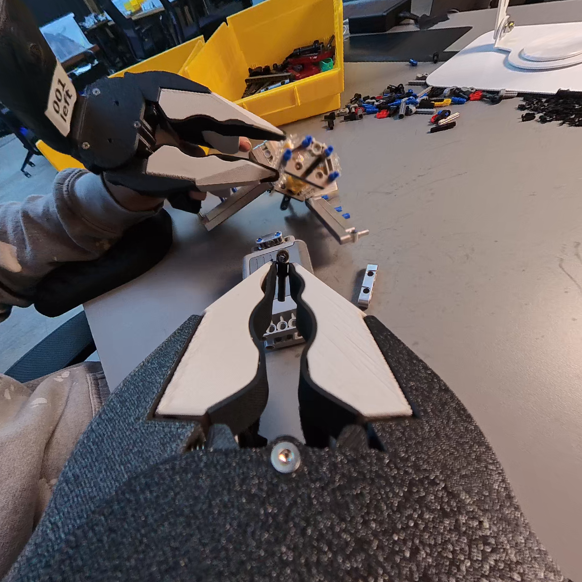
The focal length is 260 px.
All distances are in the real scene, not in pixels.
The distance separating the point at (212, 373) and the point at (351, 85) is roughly 51.1 cm.
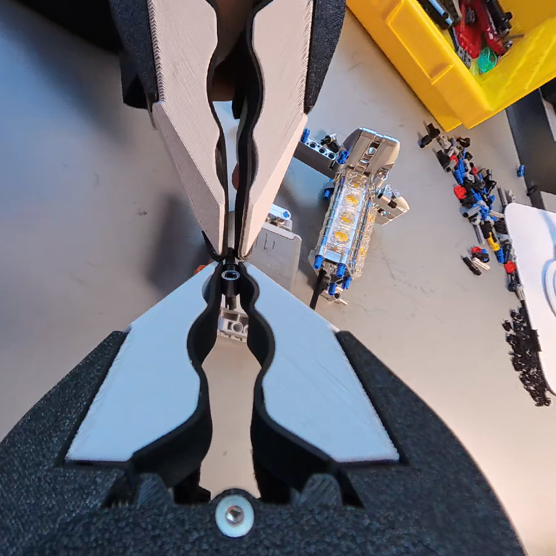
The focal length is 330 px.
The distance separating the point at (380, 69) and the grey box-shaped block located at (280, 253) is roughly 29.1 cm.
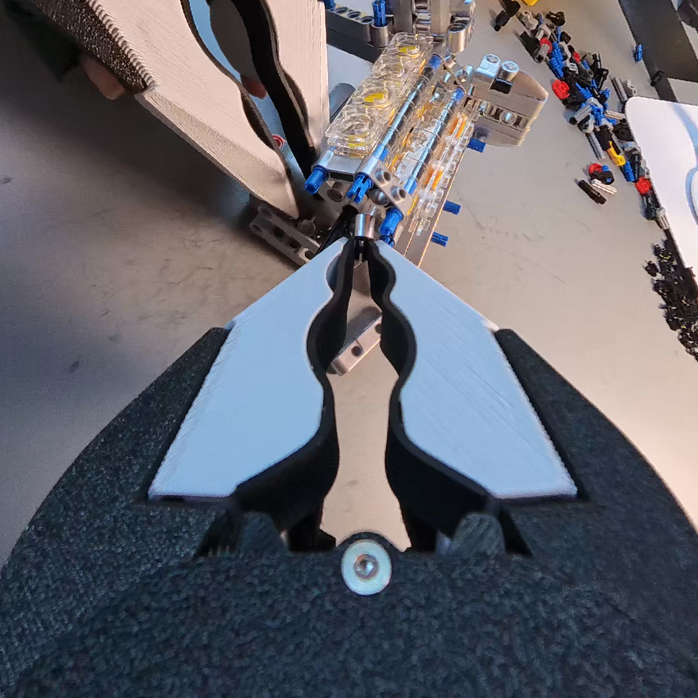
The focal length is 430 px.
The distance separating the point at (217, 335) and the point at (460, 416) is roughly 5.4 cm.
